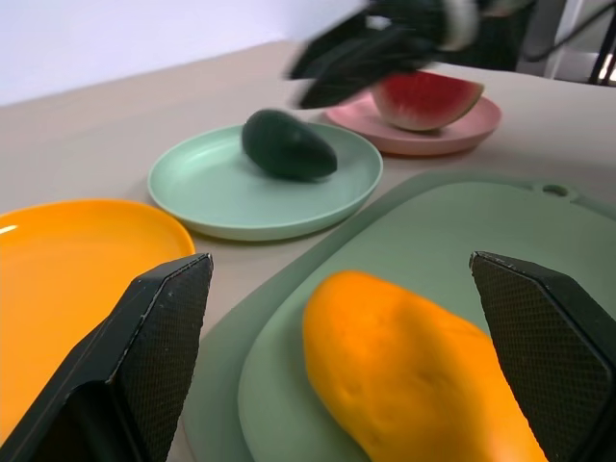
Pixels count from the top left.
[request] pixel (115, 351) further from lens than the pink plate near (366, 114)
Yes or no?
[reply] no
